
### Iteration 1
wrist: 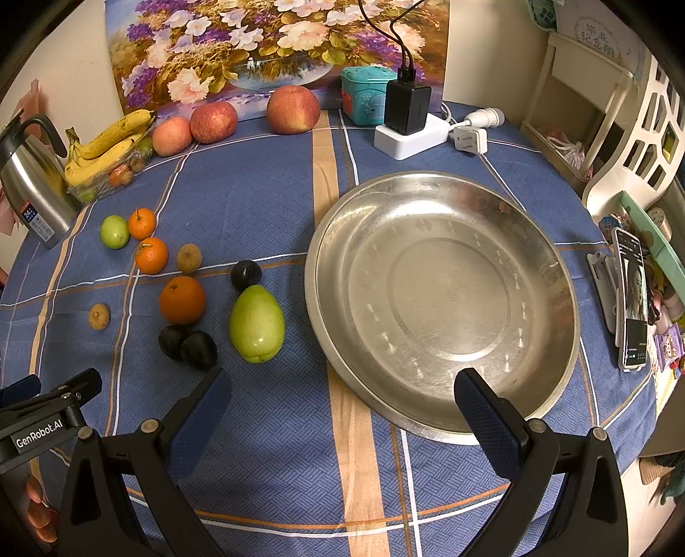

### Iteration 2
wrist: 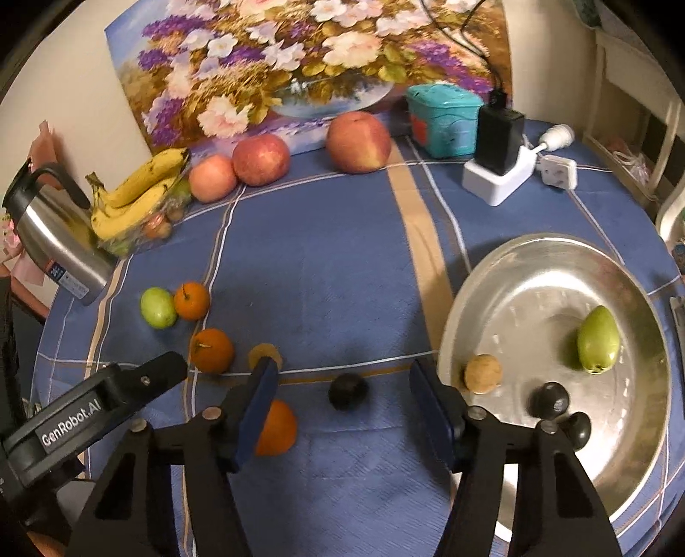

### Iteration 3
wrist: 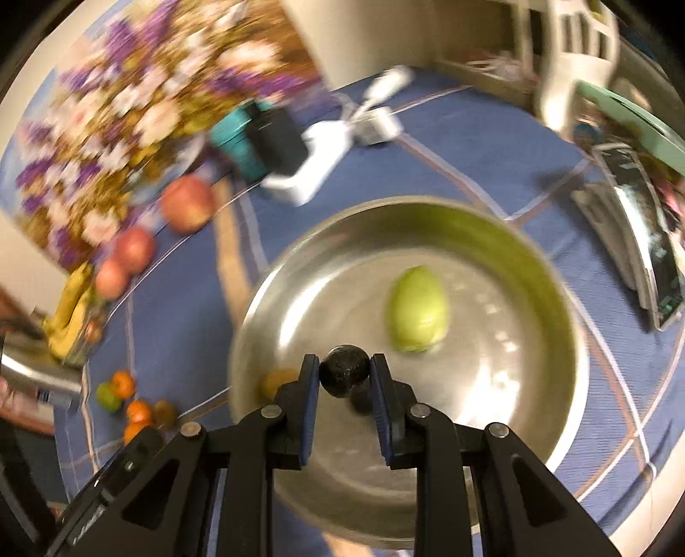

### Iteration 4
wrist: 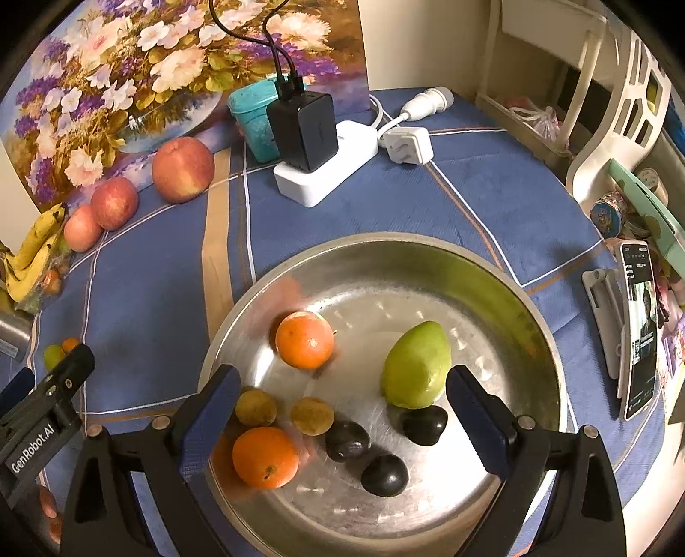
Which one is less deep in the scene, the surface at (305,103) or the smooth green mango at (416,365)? the smooth green mango at (416,365)
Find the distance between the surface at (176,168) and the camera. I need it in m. 0.216 m
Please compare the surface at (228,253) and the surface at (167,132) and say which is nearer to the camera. the surface at (228,253)
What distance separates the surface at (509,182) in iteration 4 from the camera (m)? 0.238 m
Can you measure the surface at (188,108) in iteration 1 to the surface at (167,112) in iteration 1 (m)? 0.044 m
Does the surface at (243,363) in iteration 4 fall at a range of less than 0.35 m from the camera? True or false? true
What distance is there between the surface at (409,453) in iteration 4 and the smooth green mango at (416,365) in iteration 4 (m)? 0.065 m
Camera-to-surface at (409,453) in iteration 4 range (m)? 0.144 m
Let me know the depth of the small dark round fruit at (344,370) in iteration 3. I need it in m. 0.114 m
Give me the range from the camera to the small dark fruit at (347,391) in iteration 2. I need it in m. 0.151 m
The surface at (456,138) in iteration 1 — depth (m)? 0.304 m
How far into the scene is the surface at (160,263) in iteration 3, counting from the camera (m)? 0.315 m
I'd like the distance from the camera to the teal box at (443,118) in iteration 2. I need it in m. 0.232 m
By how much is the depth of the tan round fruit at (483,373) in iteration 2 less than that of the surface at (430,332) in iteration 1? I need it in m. 0.055 m
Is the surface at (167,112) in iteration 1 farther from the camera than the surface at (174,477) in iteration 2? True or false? true
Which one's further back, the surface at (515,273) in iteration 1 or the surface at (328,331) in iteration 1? the surface at (515,273) in iteration 1
